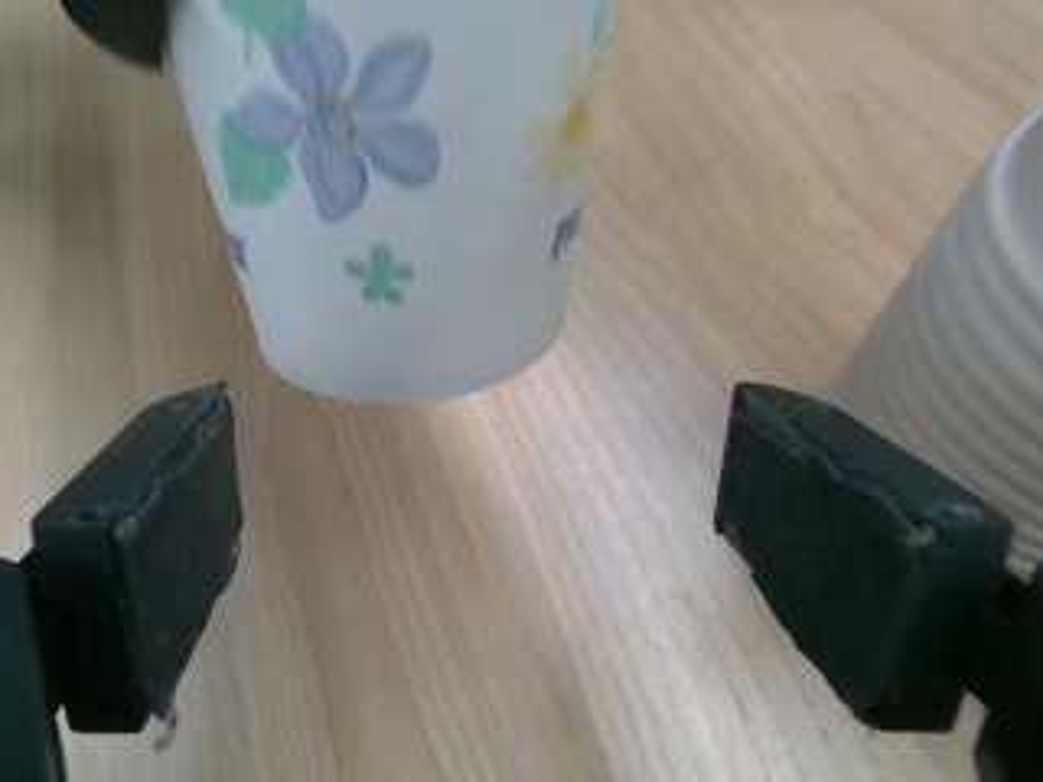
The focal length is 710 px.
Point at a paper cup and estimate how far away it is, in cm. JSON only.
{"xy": [392, 115], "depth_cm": 8.1}
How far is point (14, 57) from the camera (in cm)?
34.2
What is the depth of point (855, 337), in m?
0.205
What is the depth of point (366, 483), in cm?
20.0
